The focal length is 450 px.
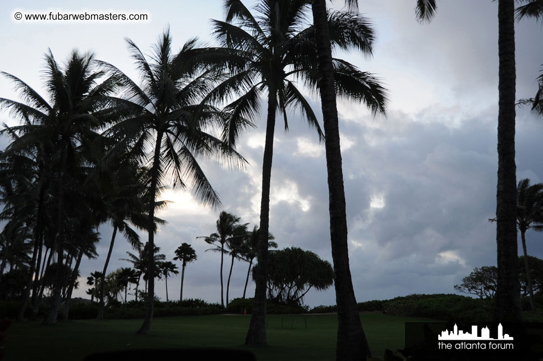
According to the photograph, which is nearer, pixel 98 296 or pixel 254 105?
pixel 254 105

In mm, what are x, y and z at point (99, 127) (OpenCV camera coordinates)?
(-10507, -3246, 27281)

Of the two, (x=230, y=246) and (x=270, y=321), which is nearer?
(x=270, y=321)

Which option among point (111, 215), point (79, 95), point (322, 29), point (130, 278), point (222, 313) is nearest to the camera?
point (322, 29)

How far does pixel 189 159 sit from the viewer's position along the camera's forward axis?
2216cm

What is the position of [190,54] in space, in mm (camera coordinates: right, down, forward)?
(-3023, -4707, 16703)

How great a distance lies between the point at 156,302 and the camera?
44750 mm

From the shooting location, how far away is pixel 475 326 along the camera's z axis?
245 inches

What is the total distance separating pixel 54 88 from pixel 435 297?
112 feet

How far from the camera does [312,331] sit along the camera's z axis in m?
24.1

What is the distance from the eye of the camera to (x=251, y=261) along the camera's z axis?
55.1 meters

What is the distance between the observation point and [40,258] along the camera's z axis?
116 ft

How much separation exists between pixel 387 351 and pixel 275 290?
42.6 m

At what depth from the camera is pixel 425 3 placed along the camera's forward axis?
14648 millimetres

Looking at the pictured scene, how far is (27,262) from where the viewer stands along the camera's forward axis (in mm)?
62031

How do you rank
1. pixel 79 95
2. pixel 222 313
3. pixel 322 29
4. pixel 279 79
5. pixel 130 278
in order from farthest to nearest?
pixel 130 278 → pixel 222 313 → pixel 79 95 → pixel 279 79 → pixel 322 29

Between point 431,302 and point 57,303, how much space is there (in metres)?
26.7

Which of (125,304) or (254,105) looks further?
(125,304)

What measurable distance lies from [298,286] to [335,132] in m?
38.3

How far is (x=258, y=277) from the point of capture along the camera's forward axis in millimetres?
16297

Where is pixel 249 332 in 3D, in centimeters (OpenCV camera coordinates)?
(-76, 532, 1568)

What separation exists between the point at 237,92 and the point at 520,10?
1248 cm

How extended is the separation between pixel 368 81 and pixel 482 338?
11.2 meters
